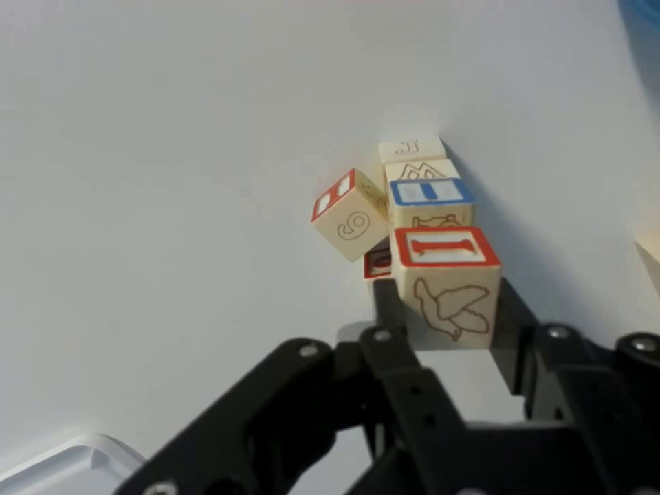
At what distance from the camera does the small pale wooden cube seen at (450,292) appear? Measure in cm. Leave out the unit. 15.4
How broad is the small pale wooden cube seen at (450,292)? Measure in cm. Leave out the unit. 3.1
